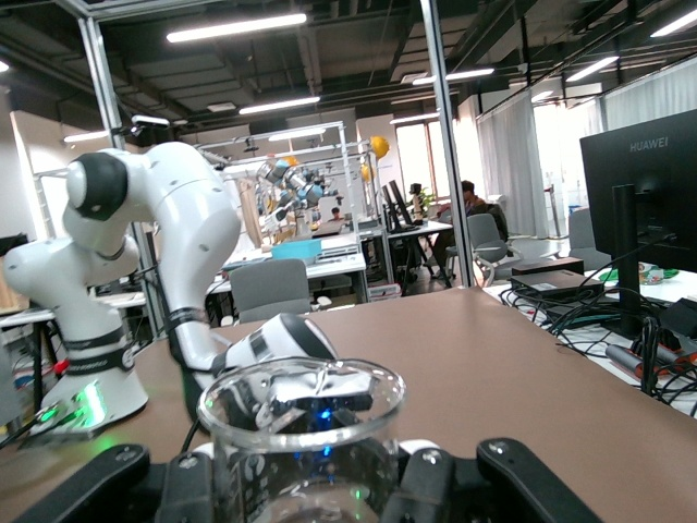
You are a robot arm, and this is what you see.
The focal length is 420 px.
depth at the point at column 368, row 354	1.039 m.
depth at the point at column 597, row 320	0.999 m.
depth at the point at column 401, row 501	0.098 m.
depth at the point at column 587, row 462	0.540 m.
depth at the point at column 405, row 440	0.655 m.
